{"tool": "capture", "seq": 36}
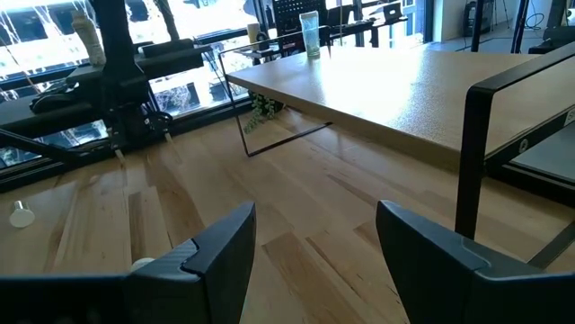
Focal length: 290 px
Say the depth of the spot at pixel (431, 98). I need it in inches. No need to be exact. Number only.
8
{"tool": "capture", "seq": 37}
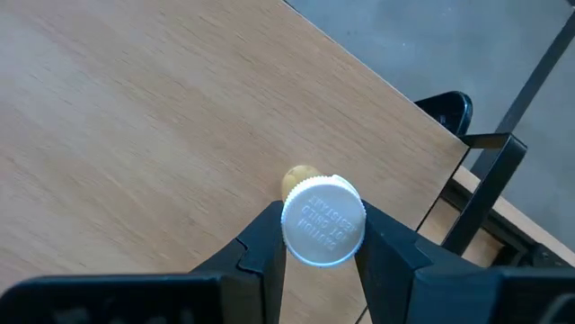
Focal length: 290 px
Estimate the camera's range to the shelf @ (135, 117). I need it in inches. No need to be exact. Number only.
5
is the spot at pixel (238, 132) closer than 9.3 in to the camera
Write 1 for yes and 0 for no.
1
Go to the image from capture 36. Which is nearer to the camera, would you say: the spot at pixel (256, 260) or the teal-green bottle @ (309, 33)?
spot at pixel (256, 260)
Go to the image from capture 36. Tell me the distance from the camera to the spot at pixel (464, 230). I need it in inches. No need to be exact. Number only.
6
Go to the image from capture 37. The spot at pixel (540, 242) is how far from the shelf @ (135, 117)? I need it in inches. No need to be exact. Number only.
16
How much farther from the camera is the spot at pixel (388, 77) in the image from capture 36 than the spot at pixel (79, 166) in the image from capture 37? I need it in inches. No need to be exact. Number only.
6
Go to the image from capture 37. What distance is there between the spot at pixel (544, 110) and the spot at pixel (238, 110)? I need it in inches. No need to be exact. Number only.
46
